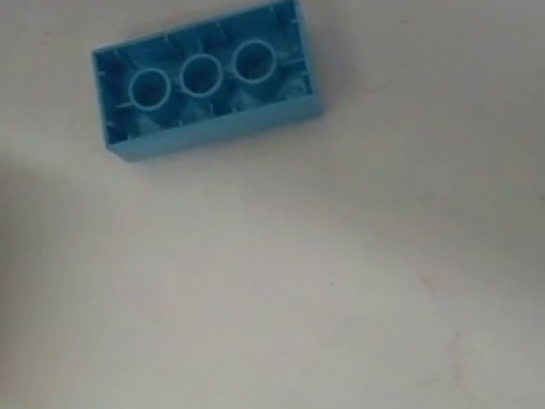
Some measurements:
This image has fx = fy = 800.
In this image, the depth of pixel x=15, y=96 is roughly 0.268m.
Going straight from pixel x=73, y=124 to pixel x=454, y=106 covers 0.121m.
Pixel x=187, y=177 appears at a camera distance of 0.252m.
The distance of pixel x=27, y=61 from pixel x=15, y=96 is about 0.012m.
